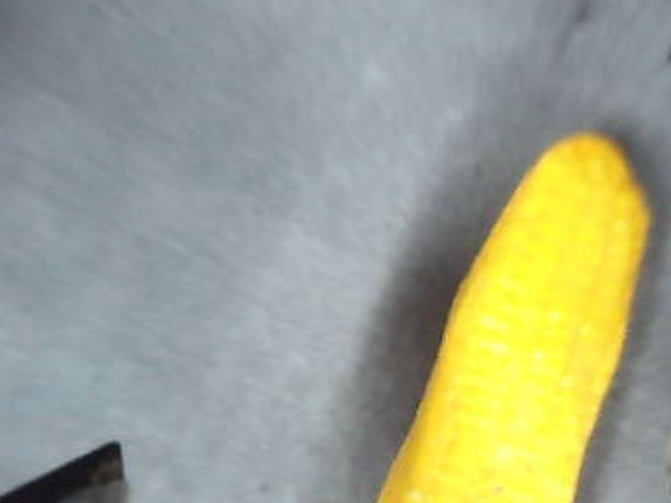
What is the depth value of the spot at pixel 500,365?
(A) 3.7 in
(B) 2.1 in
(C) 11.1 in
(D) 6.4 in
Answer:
D
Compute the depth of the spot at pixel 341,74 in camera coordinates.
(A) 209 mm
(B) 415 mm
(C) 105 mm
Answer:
A
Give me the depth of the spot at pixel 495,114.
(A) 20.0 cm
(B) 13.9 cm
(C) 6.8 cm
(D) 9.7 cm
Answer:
A
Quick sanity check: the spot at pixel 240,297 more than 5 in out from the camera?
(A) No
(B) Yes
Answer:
B
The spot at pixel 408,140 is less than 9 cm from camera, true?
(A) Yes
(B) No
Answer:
B
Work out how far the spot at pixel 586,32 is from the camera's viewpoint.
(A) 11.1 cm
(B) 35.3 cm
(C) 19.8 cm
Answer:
C
